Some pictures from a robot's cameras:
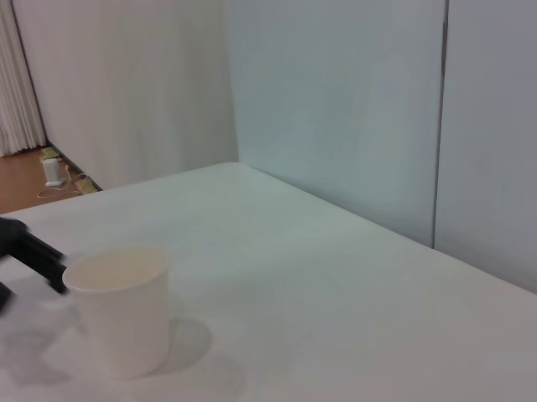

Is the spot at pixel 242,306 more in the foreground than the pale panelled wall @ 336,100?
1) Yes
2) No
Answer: 1)
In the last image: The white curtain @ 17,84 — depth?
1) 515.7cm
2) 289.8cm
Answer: 2)
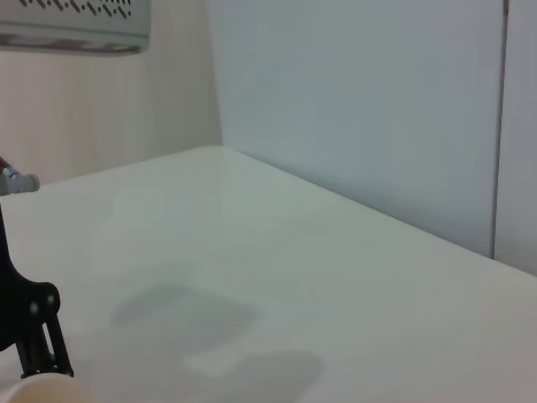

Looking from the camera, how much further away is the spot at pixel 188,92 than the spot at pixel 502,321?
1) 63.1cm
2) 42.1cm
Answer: 1)
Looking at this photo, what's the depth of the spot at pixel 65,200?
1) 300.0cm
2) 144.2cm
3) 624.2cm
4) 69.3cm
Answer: 4)
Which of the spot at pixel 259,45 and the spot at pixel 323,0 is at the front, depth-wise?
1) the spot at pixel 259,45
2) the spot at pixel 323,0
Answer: 2)
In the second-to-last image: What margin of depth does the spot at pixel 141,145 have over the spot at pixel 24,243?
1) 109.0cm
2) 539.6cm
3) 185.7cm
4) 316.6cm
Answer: 1)
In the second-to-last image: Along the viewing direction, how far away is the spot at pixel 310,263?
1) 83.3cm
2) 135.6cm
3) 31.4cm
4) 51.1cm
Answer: 4)
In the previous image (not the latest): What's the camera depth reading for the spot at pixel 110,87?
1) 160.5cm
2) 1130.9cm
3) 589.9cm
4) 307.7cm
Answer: 1)
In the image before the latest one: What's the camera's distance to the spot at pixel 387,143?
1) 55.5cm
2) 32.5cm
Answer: 1)
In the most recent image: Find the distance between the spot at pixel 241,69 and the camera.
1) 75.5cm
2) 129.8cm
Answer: 1)
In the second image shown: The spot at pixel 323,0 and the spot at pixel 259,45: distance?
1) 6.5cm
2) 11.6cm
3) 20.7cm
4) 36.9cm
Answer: 2)
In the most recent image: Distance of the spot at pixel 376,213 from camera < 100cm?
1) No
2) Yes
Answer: 2)
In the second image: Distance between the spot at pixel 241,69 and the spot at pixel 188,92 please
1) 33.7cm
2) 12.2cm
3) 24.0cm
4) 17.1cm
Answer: 1)
